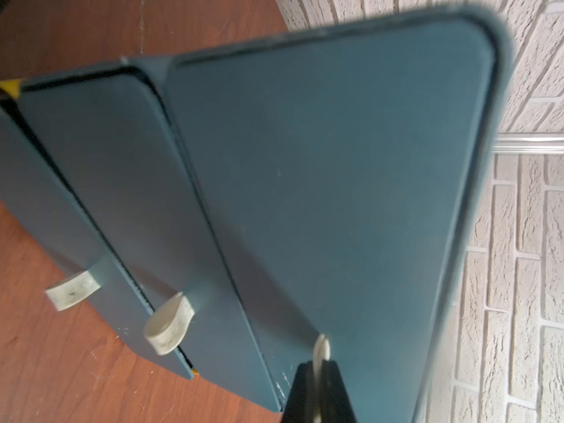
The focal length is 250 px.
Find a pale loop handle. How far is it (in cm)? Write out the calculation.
Pixel: (169, 321)
Opposite edges: (156, 310), (183, 337)
Size in pixels = sqrt((183 - 156)^2 + (337 - 310)^2) = 38 px
True size ≈ 1.8 cm
Depth = focal length * true size / size in pixels = 250 * 1.8 / 38 = 11.8 cm
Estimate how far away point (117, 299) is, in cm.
16.0
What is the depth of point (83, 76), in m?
0.070
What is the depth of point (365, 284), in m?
0.074
